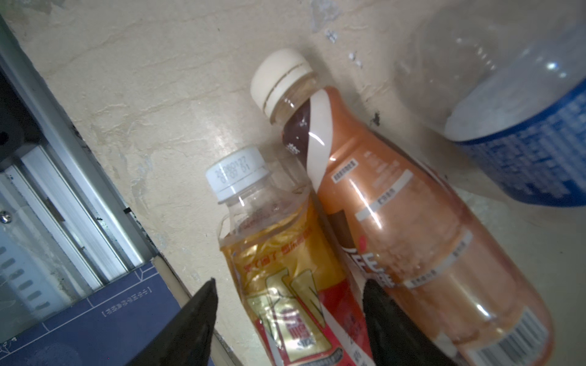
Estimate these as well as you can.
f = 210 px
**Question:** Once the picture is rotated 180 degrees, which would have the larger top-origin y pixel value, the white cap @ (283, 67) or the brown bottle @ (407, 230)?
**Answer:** the white cap

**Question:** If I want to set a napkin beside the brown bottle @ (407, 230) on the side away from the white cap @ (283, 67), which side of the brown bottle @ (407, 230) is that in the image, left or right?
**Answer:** right

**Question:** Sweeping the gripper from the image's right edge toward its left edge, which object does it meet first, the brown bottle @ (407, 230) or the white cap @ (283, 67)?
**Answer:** the brown bottle

